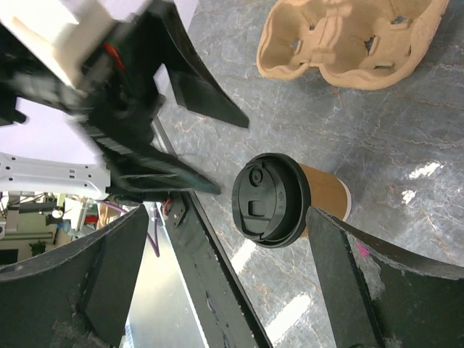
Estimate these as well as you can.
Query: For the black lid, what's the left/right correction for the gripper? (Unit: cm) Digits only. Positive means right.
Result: 3.7
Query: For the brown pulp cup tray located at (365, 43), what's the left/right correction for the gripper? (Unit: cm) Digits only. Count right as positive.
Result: 14.7
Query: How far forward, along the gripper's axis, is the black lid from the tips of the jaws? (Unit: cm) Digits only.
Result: 6.3
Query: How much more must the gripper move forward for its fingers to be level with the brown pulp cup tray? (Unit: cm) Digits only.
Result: 21.9
